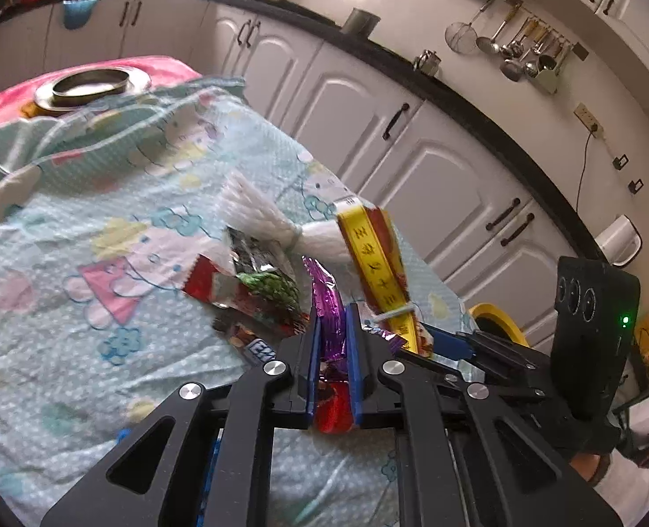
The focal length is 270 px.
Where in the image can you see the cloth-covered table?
[87, 360]

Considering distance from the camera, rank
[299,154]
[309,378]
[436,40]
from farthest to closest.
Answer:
1. [436,40]
2. [299,154]
3. [309,378]

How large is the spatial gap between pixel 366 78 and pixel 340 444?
0.846 meters

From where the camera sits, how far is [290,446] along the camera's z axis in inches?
5.37

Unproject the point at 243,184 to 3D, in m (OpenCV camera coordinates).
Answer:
(-0.058, -0.056, 0.184)

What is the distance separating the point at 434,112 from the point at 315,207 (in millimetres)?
556

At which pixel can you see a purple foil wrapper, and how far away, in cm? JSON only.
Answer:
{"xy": [326, 306], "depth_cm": 12.3}

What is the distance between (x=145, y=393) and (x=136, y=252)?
97 mm

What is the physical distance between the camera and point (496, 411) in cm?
5.7

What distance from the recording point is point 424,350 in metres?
0.165

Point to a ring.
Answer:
(92, 88)

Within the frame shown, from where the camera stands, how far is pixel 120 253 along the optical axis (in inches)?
5.96

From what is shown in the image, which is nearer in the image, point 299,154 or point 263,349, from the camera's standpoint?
point 263,349

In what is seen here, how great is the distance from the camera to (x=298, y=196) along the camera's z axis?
0.284 metres

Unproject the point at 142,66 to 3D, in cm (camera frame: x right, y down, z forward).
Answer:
(-34.7, -36.3, 32.1)

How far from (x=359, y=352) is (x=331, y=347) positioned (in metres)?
0.028

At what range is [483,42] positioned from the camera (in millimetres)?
733

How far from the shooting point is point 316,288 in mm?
128

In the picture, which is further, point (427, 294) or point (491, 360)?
point (427, 294)

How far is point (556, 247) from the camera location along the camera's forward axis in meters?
0.541
